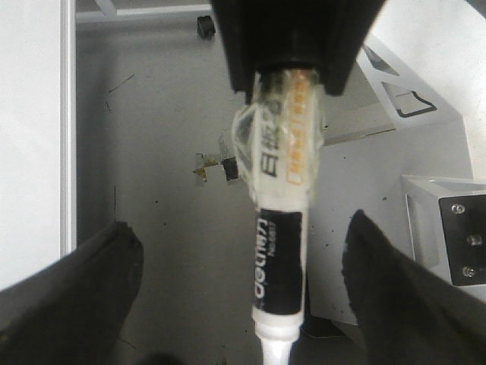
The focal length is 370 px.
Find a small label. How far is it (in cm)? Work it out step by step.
Location: (279, 228)
Endpoints: (277, 314), (280, 211)
Size in pixels = sqrt((280 - 277)**2 + (314 - 211)**2) = 103 px
True size ~ 2.8 cm
Distance = focal length * true size / size in pixels = 370 * 2.8 / 103 = 10.1 cm
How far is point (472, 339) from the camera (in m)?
0.061
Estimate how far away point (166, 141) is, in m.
1.077
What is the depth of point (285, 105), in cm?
10.2
